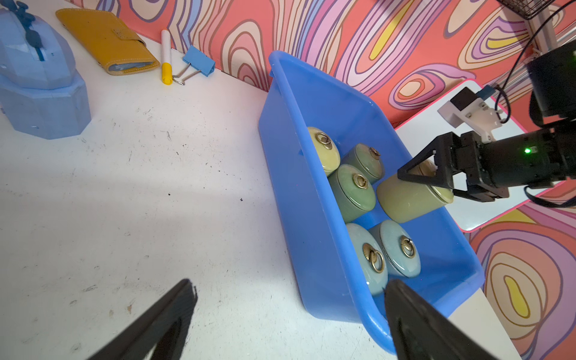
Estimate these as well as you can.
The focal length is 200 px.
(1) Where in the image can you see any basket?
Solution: 311,249
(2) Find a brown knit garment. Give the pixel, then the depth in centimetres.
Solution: Not found
